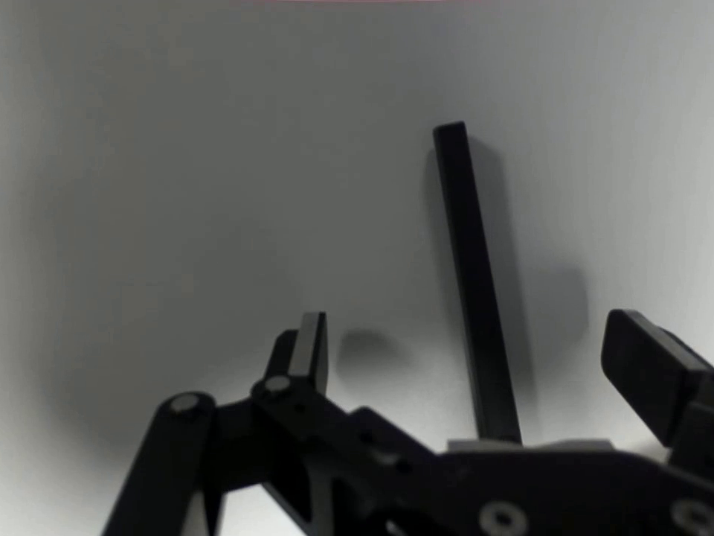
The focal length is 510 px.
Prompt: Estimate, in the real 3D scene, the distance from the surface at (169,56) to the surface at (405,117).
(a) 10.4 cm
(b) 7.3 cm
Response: (b)

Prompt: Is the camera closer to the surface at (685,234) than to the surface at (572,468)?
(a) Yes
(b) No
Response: (b)

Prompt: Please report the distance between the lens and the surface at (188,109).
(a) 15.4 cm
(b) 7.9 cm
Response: (a)

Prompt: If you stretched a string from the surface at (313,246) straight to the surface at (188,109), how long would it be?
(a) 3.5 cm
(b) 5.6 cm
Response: (b)

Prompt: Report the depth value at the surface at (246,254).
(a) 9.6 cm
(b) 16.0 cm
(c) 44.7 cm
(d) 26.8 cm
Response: (b)

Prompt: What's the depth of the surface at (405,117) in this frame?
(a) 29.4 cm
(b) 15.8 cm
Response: (b)

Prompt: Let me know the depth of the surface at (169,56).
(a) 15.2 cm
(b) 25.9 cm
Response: (a)

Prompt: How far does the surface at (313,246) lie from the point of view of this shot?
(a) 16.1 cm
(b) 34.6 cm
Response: (a)

